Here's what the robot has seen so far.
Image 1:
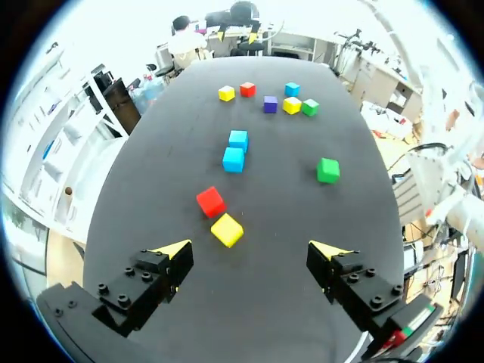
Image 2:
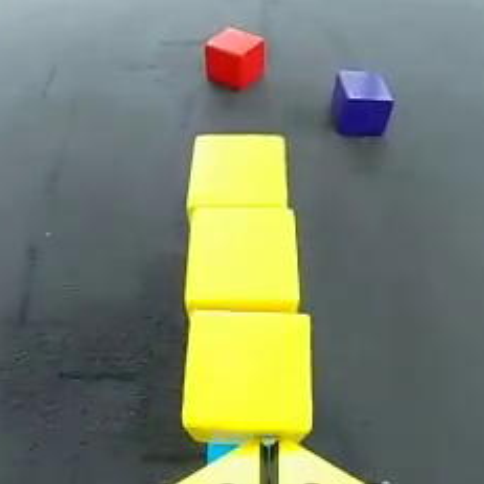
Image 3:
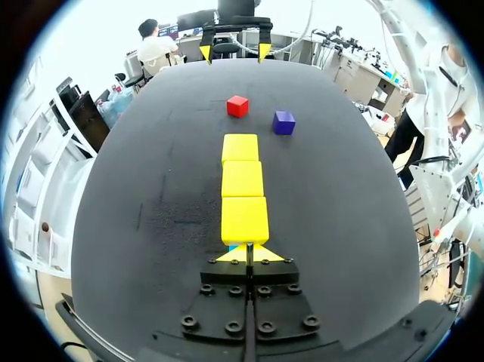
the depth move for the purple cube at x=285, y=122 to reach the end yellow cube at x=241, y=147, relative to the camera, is closer
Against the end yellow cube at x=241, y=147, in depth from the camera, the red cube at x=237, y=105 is farther.
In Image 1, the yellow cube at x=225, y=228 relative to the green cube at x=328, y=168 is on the left.
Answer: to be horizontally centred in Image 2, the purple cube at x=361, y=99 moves left.
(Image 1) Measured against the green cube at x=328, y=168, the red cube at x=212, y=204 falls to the left in the image.
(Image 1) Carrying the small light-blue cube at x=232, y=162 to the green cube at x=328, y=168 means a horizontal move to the right in the frame.
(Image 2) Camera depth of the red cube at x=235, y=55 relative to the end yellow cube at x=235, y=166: farther.
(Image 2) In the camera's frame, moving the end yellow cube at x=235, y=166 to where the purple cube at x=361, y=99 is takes 0.067 metres right, 0.072 metres up and 0.112 metres forward.
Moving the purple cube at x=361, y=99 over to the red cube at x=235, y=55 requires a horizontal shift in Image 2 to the left.
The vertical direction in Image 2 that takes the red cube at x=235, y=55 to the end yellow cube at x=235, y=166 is down.
